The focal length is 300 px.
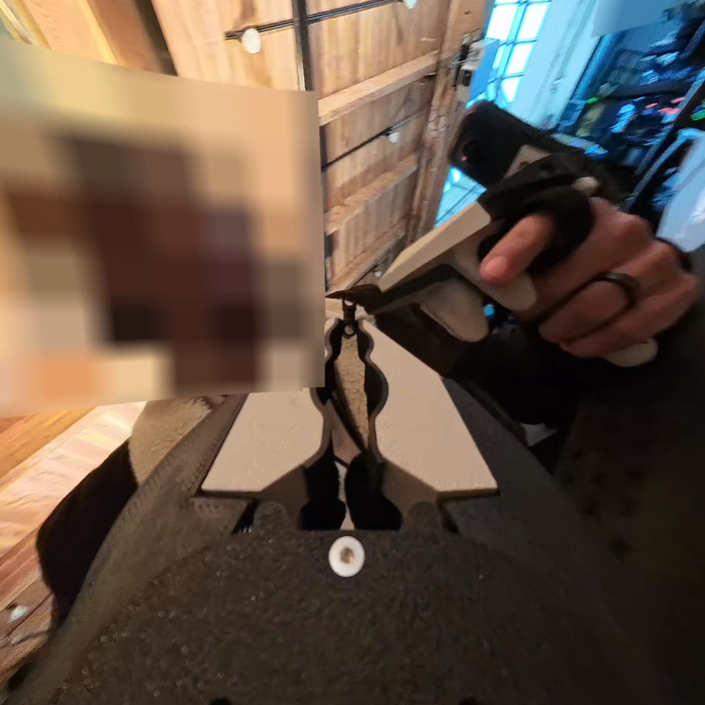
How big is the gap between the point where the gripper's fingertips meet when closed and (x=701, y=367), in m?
0.209

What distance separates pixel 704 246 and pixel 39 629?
17.186 ft

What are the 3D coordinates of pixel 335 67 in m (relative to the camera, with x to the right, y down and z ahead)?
(-0.175, -2.918, 3.027)

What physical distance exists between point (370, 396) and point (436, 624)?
0.238 feet

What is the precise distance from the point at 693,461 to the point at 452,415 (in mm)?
154

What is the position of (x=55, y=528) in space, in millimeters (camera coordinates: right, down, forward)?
(-269, 160, 269)

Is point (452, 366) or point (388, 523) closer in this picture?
point (388, 523)

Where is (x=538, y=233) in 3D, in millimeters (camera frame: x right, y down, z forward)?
(88, -56, 140)

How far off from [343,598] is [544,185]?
0.186 metres

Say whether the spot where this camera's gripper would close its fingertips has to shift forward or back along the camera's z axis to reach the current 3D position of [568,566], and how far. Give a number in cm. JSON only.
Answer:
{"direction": "back", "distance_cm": 10.1}

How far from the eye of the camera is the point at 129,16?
1477 millimetres

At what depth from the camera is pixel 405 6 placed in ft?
10.572

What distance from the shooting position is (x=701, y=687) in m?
0.099

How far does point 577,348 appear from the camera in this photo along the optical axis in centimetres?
17.8

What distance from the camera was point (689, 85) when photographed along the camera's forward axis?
6.402 feet

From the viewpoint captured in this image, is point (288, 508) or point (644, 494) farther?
point (644, 494)

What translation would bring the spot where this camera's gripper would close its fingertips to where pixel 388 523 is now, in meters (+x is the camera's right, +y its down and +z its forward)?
(0.031, 0.157, 0.093)

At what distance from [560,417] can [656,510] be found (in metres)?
0.225

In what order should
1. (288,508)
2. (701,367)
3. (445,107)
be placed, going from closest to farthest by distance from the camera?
1. (288,508)
2. (701,367)
3. (445,107)

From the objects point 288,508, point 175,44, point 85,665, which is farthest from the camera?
point 175,44

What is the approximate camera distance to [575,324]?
165 millimetres

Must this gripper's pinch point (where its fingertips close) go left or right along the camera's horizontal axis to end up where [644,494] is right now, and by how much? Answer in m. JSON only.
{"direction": "right", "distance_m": 0.148}

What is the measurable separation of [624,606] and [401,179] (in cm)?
524.7

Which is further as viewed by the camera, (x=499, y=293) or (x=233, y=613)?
(x=499, y=293)

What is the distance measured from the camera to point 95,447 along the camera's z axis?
9.593ft

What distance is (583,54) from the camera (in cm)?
431.2

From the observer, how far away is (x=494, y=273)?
13.9 centimetres
